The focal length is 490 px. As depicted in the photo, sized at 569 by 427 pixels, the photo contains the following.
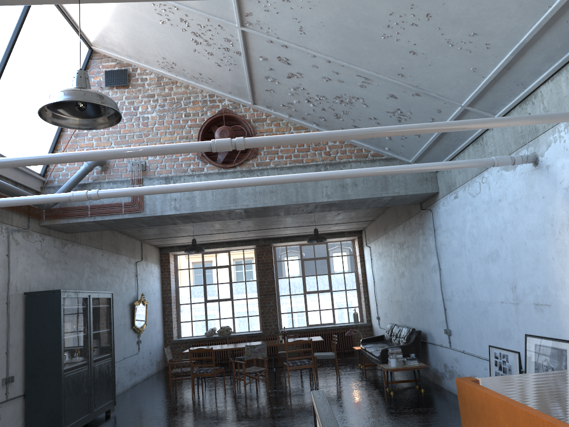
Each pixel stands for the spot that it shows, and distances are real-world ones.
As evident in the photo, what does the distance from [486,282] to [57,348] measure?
20.8 feet

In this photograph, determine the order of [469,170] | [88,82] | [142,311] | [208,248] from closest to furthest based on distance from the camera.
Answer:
[88,82], [469,170], [142,311], [208,248]

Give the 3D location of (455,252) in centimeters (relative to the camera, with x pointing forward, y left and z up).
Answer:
(789, -274, -63)

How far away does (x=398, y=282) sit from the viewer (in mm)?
11929

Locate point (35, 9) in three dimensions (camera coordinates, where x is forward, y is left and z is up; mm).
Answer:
(7159, 3612, 2959)

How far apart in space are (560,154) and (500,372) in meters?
3.14

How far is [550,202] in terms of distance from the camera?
5036 millimetres

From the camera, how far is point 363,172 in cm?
518

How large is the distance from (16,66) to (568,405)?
794 cm

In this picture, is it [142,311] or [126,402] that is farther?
[142,311]

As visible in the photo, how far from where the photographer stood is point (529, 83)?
16.7 ft

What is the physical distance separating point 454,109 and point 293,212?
3825 mm

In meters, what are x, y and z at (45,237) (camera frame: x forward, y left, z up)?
(8.53, 4.13, -0.42)

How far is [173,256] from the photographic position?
1718 centimetres

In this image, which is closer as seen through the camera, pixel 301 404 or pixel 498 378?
pixel 498 378

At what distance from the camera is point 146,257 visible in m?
14.9

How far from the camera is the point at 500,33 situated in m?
4.53

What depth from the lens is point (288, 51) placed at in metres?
6.35

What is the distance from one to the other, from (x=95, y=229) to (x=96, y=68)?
2.93 m

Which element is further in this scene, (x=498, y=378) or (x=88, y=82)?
(x=498, y=378)

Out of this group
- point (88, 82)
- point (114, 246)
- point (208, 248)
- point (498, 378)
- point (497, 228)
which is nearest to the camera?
point (88, 82)

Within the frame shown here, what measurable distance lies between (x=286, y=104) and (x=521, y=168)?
3865 millimetres

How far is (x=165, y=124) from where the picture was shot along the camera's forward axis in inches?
344
